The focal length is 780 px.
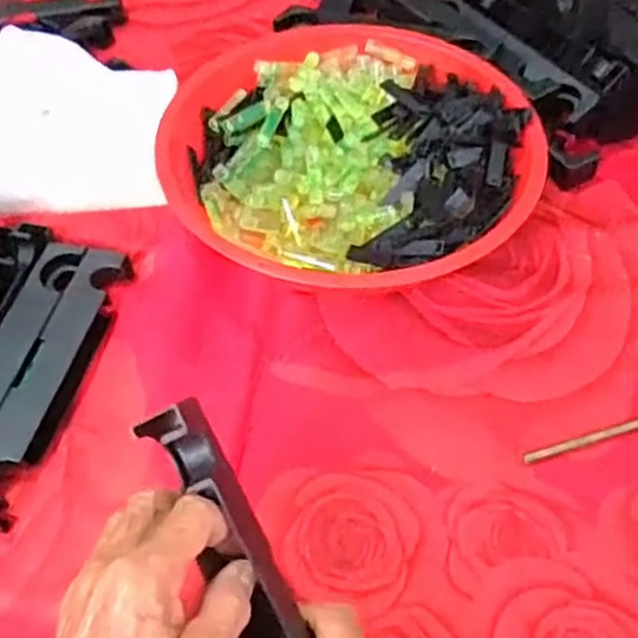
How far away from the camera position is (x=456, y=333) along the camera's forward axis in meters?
0.501

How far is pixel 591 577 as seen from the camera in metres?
0.425

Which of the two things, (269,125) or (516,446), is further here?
(269,125)

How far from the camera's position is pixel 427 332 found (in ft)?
1.639

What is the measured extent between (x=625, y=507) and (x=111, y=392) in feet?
1.023

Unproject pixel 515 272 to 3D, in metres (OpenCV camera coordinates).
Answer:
(0.134, -0.032, 0.536)

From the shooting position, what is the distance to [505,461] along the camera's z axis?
459 millimetres

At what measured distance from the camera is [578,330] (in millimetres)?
517

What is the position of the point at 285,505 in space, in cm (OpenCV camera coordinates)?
(-1.9, 10.6, 44.5)

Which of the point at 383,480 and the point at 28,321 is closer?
the point at 383,480

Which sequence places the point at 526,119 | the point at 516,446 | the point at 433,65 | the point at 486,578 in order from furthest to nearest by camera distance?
1. the point at 433,65
2. the point at 526,119
3. the point at 516,446
4. the point at 486,578

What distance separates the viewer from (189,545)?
309 mm

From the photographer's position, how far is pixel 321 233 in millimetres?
536

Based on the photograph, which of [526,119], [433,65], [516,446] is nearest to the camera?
[516,446]

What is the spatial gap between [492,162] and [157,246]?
23.4 centimetres

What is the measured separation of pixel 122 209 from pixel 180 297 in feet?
0.308

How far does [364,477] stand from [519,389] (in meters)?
0.115

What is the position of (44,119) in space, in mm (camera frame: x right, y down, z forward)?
(-192, -139, 536)

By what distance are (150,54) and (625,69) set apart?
0.403 metres

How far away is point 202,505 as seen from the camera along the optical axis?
1.059ft

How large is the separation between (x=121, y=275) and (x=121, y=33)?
0.313m

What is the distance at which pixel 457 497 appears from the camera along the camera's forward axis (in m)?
0.443
